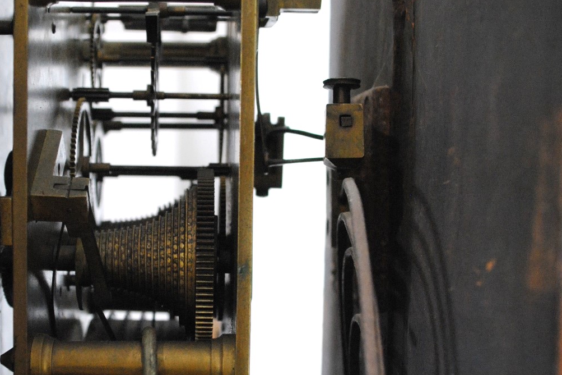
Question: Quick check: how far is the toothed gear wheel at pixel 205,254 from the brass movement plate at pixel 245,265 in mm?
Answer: Looks like 38 millimeters.

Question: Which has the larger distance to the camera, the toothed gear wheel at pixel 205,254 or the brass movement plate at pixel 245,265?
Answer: Probably the toothed gear wheel.

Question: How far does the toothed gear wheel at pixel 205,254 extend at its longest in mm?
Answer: I'd say 52 millimeters.

